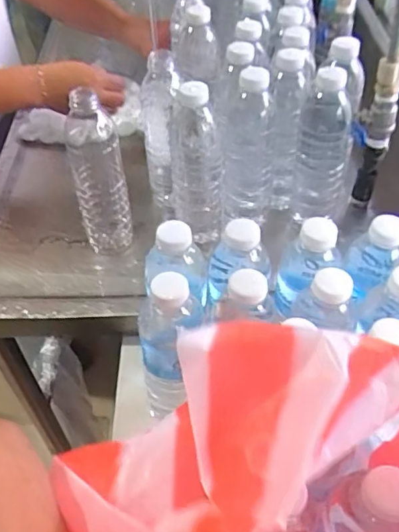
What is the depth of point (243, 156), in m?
0.60
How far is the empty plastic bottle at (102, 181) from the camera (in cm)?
63.6
